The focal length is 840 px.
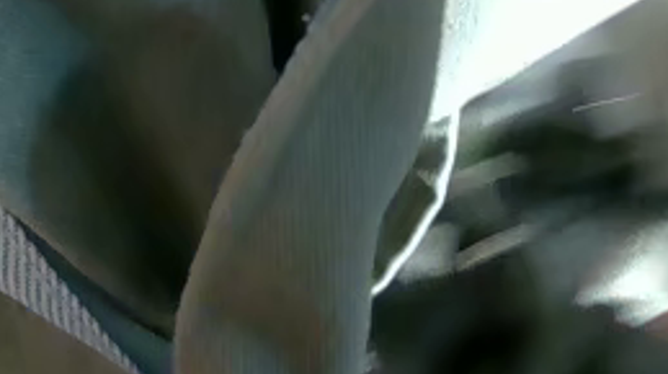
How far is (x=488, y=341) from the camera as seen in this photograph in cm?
22.5

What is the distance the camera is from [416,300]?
0.743 ft

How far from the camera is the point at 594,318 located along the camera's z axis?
228 millimetres

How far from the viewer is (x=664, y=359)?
8.79 inches
